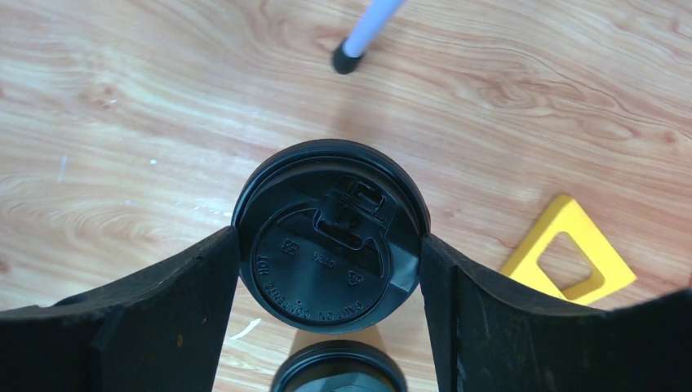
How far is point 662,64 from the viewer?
26.1 cm

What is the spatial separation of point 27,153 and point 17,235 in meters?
0.070

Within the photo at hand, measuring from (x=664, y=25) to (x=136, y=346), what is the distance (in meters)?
0.367

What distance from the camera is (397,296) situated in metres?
0.147

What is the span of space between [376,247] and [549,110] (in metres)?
0.211

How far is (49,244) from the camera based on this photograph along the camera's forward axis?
0.929ft

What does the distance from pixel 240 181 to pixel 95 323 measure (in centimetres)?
21.8

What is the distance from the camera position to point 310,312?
0.489ft

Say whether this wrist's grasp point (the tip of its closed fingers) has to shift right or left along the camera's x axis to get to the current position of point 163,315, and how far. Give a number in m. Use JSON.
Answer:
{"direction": "left", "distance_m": 0.038}

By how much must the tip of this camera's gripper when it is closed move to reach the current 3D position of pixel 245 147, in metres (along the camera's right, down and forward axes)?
(-0.069, -0.054, 0.119)

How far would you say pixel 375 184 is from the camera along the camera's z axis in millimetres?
135

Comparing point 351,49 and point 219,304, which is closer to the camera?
point 219,304

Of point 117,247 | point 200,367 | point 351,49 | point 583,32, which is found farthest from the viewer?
point 117,247

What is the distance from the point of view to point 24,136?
0.262 meters

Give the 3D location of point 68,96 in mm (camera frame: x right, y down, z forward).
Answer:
(-202, -72, 255)

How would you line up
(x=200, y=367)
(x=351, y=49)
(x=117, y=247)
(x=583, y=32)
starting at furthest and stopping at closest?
(x=117, y=247), (x=583, y=32), (x=351, y=49), (x=200, y=367)

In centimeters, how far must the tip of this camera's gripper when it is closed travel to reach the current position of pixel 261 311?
18.7

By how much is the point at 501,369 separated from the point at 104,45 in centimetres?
30.4

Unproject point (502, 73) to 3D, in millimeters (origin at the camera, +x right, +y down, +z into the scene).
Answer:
(119, -90, 260)

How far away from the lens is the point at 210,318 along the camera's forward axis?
0.373 ft

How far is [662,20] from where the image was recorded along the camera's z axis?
25.3cm

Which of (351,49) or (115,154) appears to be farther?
(115,154)

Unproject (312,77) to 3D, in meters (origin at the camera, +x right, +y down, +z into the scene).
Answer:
(-0.022, -0.086, 0.257)

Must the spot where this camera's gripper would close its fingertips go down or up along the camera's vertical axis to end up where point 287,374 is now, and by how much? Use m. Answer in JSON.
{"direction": "down", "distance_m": 0.091}

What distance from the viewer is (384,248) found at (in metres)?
0.141

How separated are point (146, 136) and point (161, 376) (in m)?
0.226
